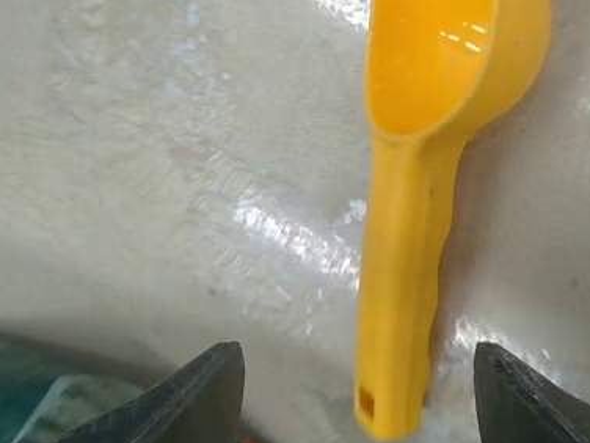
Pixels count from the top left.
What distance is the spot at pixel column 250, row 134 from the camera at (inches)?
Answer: Close to 10.2 inches.
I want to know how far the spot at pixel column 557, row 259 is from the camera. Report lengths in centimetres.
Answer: It's 21.1 centimetres away.
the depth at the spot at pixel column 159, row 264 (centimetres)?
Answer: That's 28.6 centimetres.
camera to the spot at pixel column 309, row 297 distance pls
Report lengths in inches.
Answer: Estimated at 10.0 inches.
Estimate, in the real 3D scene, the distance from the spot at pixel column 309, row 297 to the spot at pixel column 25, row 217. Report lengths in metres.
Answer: ~0.154 metres
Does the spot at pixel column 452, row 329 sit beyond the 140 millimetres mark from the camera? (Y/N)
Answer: Y.
